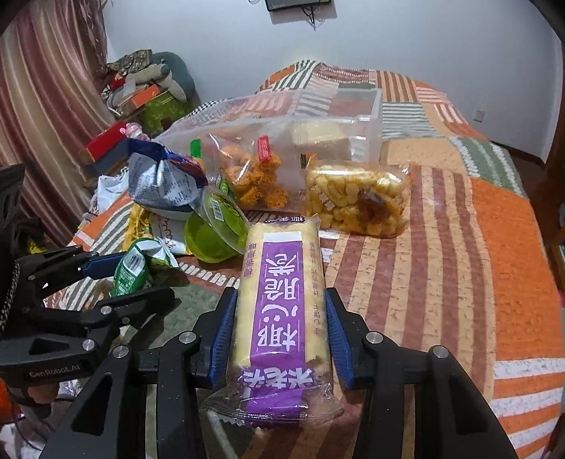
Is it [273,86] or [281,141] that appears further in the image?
[273,86]

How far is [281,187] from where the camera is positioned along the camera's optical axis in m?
0.190

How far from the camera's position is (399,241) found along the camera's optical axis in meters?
0.153

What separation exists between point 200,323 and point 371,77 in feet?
2.522

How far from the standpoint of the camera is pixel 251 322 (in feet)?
0.308

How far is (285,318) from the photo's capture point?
0.308 feet

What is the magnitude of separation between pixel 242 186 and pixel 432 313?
0.166m

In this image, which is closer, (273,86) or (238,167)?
(238,167)

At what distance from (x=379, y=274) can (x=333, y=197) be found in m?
0.063

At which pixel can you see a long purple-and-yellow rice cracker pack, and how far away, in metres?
(281, 290), 0.106 metres

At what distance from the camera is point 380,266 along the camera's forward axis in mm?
140

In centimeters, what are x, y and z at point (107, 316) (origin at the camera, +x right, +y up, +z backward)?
(-9.4, -4.6, -9.1)

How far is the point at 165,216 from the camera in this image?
0.594ft

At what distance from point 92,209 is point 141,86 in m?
1.216

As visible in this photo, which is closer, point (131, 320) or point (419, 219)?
point (131, 320)

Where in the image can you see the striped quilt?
[490,252]

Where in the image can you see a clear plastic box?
[345, 115]

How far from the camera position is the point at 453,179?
18.0 centimetres

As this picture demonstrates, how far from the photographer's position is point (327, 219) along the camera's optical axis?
0.563 ft

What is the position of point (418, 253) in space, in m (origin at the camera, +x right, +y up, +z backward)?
(0.095, -0.016, -0.140)
